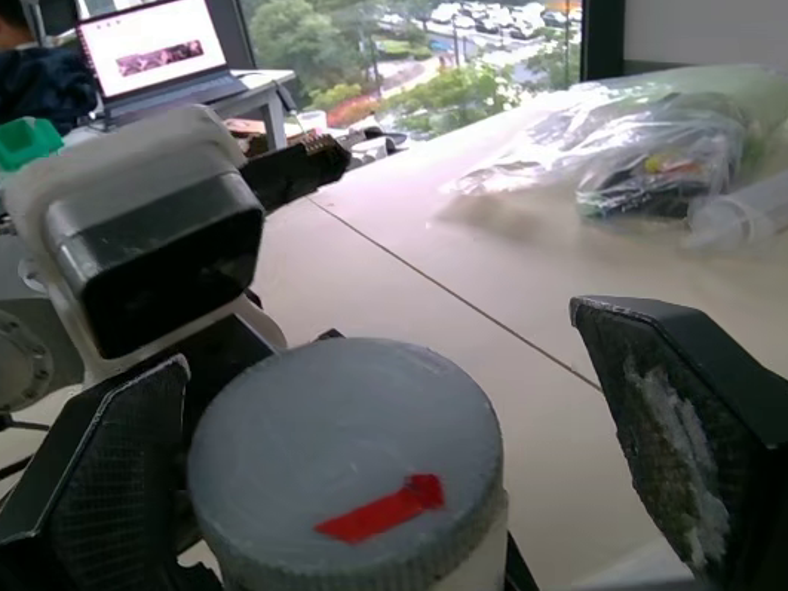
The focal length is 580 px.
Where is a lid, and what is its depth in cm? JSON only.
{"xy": [345, 461], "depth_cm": 8.3}
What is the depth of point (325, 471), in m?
0.082
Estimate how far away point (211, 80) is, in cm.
133.7
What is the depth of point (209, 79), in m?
1.348
